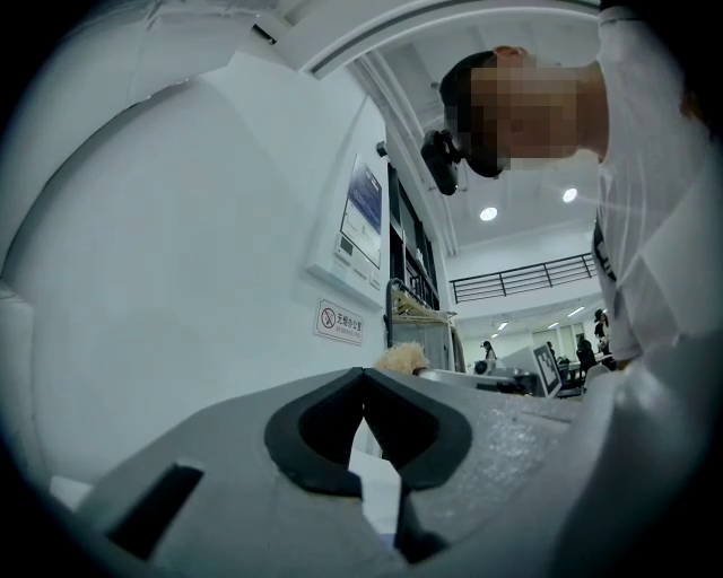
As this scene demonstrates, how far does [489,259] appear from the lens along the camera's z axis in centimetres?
488.6

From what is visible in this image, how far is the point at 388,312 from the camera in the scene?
81.0 centimetres

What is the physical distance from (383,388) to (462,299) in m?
5.896

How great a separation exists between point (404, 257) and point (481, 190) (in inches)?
156.64

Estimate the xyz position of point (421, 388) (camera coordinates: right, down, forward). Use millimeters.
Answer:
(31, 53, 76)

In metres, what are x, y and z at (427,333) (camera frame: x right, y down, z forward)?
(0.422, 0.305, 1.023)

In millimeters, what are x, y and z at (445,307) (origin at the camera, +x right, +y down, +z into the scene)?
(2203, 569, 4163)

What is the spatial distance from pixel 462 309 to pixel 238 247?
5.790 metres

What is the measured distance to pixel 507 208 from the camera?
156.06 inches

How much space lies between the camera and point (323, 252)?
1.659 ft

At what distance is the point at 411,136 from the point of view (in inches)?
99.68

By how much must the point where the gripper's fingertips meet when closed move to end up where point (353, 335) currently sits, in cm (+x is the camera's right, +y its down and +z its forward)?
(-3.9, 13.4, 51.1)

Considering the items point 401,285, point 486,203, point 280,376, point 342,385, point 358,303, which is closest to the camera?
point 342,385

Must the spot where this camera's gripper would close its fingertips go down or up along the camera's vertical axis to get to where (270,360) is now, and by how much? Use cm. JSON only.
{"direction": "down", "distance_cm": 11.8}

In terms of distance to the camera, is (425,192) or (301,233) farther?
(425,192)

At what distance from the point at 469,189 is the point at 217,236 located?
5454 mm

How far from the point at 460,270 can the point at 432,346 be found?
5285 mm

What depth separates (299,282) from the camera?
18.31 inches

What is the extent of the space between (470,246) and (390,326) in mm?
6162

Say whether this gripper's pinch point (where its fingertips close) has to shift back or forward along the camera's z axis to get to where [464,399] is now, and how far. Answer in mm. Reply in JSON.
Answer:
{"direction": "back", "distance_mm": 51}

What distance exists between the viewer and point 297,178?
0.505 meters

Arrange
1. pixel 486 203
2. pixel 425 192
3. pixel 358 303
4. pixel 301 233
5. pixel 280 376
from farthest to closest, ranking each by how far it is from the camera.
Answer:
1. pixel 486 203
2. pixel 425 192
3. pixel 358 303
4. pixel 301 233
5. pixel 280 376

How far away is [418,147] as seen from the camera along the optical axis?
2733 millimetres

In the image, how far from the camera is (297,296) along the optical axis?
1.483 feet

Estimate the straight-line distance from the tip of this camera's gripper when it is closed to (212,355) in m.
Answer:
0.323

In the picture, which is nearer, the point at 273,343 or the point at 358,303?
the point at 273,343

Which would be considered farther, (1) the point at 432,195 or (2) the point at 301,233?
(1) the point at 432,195
